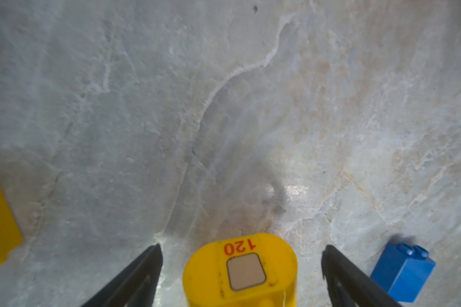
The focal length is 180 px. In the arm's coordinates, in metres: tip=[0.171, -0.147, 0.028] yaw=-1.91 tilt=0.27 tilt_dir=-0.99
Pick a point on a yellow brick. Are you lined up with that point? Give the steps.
Yellow brick: pixel (240, 273)
Going straight down, the gripper lands at: (238, 250)
Error right in the picture ≈ 0.000 m
Error up in the picture ≈ -0.005 m
Picture right, in the arm's axes = (cos(yaw), sin(yaw)) = (cos(-1.91), sin(-1.91)) = (-0.333, -0.943)
Picture up, in the arm's axes = (-sin(yaw), cos(yaw)) = (0.943, -0.333)
Move = error right × picture right + error up × picture up = 0.000 × (-0.333, -0.943) + (-0.005) × (0.943, -0.333) = (-0.005, 0.002) m
New position = tip + move = (0.171, -0.147) + (-0.005, 0.002) = (0.166, -0.145) m
Length of the move = √((-0.005)² + 0.002²) = 0.005 m
Lined up (within 0.02 m)? 0.005 < 0.02, so yes
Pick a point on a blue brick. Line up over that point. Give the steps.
Blue brick: pixel (401, 273)
Going straight down, the gripper lands at: (238, 250)
Error right in the picture ≈ 0.128 m
Error up in the picture ≈ -0.043 m
Picture right, in the arm's axes = (cos(yaw), sin(yaw)) = (cos(-1.91), sin(-1.91)) = (-0.333, -0.943)
Picture up, in the arm's axes = (-sin(yaw), cos(yaw)) = (0.943, -0.333)
Move = error right × picture right + error up × picture up = 0.128 × (-0.333, -0.943) + (-0.043) × (0.943, -0.333) = (-0.083, -0.106) m
New position = tip + move = (0.171, -0.147) + (-0.083, -0.106) = (0.088, -0.253) m
Length of the move = √((-0.083)² + (-0.106)²) = 0.135 m
Lined up already (within 0.02 m)? 0.135 ≥ 0.02, so no
